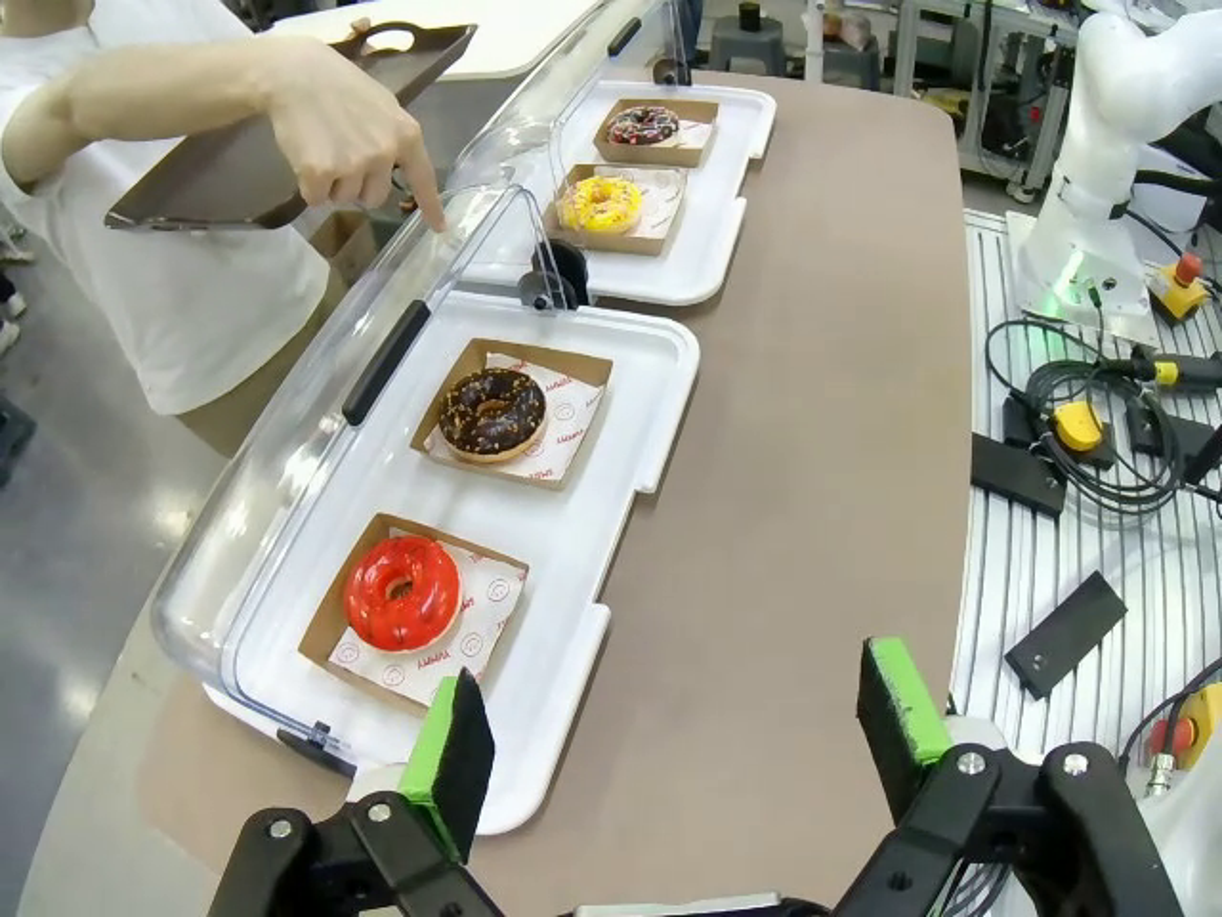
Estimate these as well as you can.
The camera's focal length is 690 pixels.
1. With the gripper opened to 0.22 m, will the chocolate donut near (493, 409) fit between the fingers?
yes
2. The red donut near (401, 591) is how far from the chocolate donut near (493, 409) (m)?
~0.17 m
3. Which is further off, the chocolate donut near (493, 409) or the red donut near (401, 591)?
the chocolate donut
